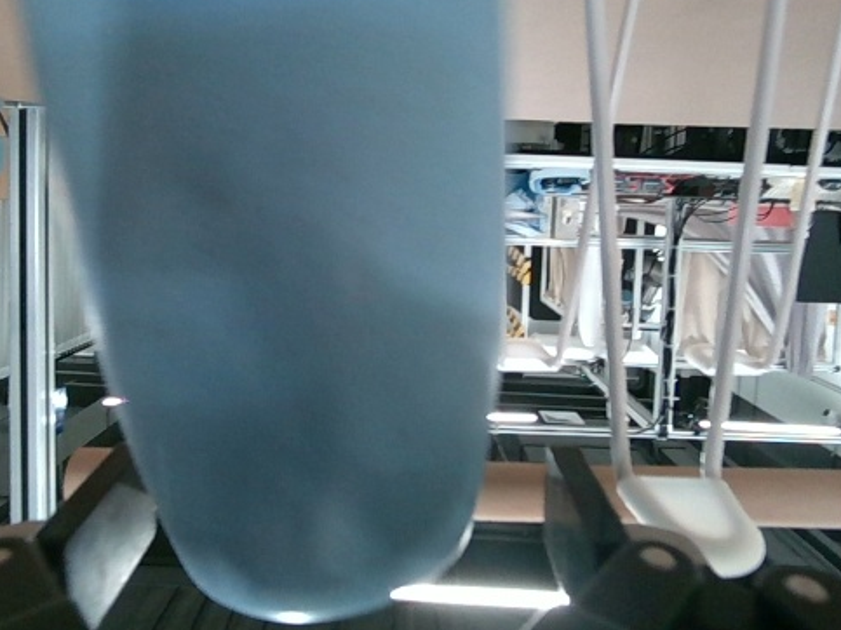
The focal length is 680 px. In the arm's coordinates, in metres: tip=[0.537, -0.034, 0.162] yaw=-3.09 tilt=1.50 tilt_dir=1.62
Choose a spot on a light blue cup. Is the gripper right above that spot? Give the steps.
Light blue cup: pixel (260, 14)
Spot straight below the gripper: above the picture
Error right in the picture ≈ -0.013 m
Error up in the picture ≈ 0.065 m (as if seen from straight overhead; perspective puts the point's pixel below the landing spot)
Picture right, in the arm's axes = (cos(yaw), sin(yaw)) = (cos(-3.09), sin(-3.09)) = (-0.999, -0.052)
Picture up, in the arm's axes = (-sin(yaw), cos(yaw)) = (0.052, -0.999)
Move = error right × picture right + error up × picture up = -0.013 × (-0.999, -0.052) + 0.065 × (0.052, -0.999) = (0.016, -0.064) m
New position = tip + move = (0.537, -0.034) + (0.016, -0.064) = (0.553, -0.098) m
Distance to move = √(0.016² + (-0.064)²) = 0.066 m
Lined up (within 0.02 m)? 0.066 ≥ 0.02, so no
